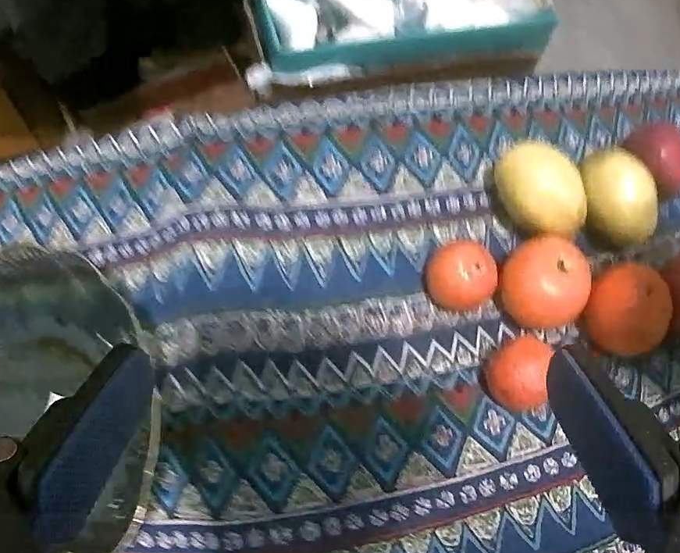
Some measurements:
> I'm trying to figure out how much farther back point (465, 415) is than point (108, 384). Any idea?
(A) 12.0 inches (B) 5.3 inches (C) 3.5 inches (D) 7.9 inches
D
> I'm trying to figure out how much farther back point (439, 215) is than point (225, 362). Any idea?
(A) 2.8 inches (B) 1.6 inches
A
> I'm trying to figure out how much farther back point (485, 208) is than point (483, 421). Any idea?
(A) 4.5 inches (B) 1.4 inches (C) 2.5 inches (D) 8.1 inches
C
